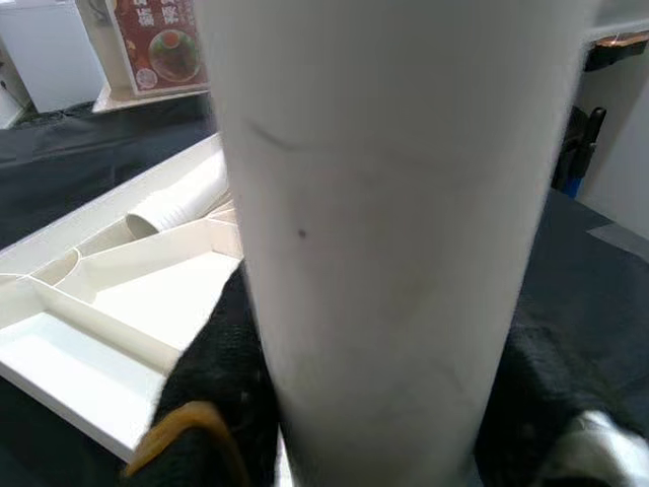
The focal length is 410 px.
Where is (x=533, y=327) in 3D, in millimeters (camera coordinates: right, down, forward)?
(32, 13, 61)

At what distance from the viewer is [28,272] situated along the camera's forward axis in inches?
11.25

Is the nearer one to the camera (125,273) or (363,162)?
(363,162)

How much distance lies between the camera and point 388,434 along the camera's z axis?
55mm

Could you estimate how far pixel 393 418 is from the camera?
0.05 m

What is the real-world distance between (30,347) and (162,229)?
12.4 centimetres

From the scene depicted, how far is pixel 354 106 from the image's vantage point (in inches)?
1.84

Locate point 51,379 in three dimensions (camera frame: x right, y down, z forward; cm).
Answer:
(-15.3, 7.9, 23.2)

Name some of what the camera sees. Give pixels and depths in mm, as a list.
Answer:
- table leg (394, 222): 52 mm

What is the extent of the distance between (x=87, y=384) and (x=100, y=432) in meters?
0.03

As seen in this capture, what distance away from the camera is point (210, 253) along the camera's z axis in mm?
321

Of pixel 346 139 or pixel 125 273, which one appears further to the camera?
pixel 125 273

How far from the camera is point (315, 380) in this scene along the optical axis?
0.178ft

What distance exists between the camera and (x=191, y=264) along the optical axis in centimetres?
30.9

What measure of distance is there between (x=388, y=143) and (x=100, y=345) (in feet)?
0.85

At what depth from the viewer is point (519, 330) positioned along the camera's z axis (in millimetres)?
60

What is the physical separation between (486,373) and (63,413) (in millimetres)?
243
